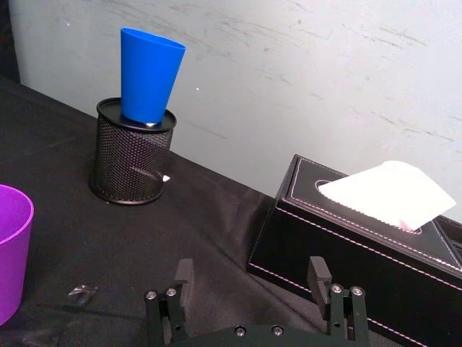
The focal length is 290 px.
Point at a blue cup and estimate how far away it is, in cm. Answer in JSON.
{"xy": [151, 57], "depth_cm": 26.0}
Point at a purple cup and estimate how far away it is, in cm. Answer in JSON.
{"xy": [16, 207], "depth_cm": 18.4}
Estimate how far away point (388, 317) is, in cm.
26.7
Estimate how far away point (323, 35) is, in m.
0.563
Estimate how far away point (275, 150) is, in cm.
69.0
